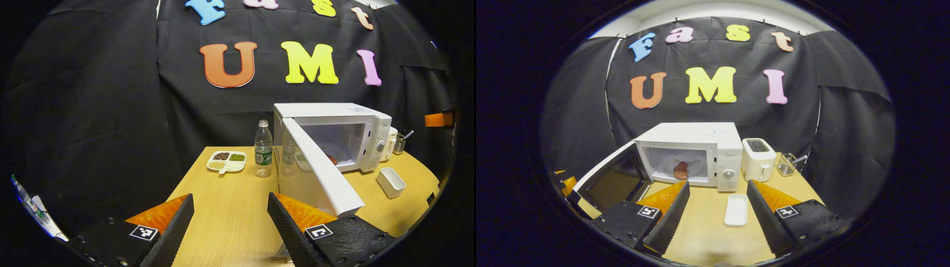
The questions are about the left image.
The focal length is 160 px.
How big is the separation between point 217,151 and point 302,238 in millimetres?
630

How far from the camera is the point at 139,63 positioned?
56.5cm

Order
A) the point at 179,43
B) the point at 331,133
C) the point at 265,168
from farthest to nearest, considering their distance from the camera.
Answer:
the point at 179,43 > the point at 331,133 > the point at 265,168

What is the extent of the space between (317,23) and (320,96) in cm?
55.6

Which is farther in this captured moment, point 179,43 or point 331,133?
point 179,43

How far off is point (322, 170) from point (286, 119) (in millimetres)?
240

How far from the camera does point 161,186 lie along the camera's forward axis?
0.74 m

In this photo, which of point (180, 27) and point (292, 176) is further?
point (180, 27)

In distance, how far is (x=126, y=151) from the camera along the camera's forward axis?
57.3 cm

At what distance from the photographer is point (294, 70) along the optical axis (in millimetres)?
739

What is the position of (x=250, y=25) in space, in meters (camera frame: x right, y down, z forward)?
(0.079, -0.682, 0.662)

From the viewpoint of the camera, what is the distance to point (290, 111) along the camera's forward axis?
0.44 meters

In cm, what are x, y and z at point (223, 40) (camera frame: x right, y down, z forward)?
(-7.1, -57.1, 68.5)

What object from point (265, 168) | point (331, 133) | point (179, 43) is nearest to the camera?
point (265, 168)

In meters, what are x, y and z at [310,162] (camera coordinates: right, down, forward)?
(0.093, 0.042, 0.177)

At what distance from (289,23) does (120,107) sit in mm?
1035

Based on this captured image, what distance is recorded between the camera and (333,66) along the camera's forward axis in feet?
2.31

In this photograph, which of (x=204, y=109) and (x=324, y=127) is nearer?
(x=324, y=127)

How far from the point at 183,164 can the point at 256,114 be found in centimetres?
53.6

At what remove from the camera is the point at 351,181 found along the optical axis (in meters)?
0.39

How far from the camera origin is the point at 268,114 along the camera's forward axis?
792 mm

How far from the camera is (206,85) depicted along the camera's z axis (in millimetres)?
748

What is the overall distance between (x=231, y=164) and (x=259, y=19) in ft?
2.91
